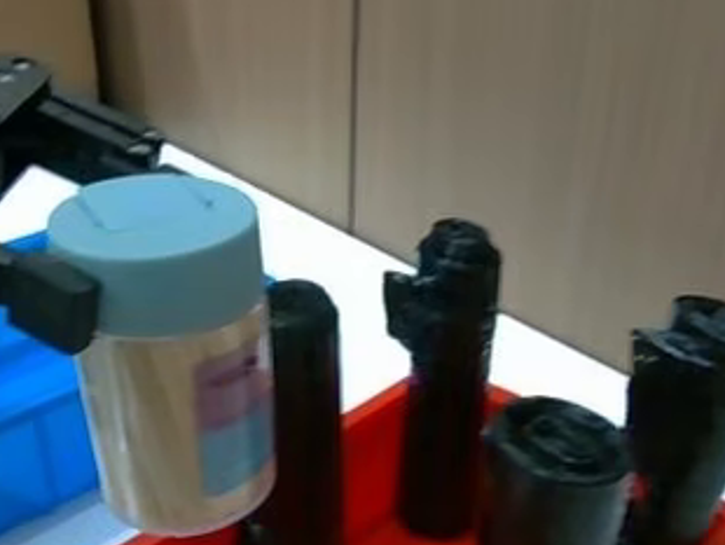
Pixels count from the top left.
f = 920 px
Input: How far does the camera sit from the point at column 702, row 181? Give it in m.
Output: Close to 0.530 m.
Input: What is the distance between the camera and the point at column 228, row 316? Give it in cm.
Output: About 21.3 cm.
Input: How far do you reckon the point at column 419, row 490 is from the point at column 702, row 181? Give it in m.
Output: Straight line: 0.246 m.
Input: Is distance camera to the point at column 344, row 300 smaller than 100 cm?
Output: Yes.
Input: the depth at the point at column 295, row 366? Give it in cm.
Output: Depth: 33.2 cm.
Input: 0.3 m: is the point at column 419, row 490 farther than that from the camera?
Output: Yes.
